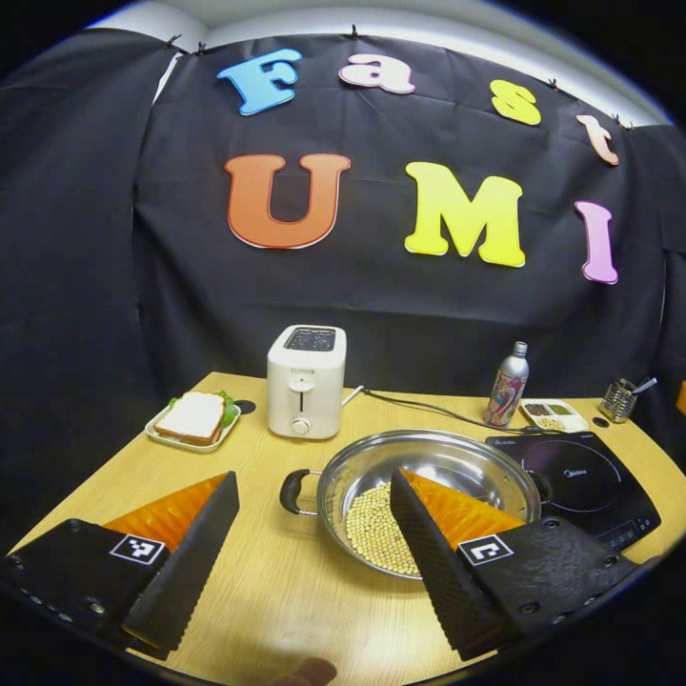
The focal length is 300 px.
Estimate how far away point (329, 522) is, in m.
0.25
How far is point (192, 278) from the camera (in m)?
0.69
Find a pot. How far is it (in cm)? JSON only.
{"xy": [462, 463], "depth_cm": 35.7}
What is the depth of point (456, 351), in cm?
72.8
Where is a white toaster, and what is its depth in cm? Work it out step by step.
Location: (306, 360)
Edge pixels: (268, 378), (342, 384)
Size in the image = √((342 - 268)² + (384 - 378)²) = 74 px
True size ≈ 11.0 cm
Depth = focal length × true size / size in the image = 300 × 11.0 / 74 = 44.6 cm
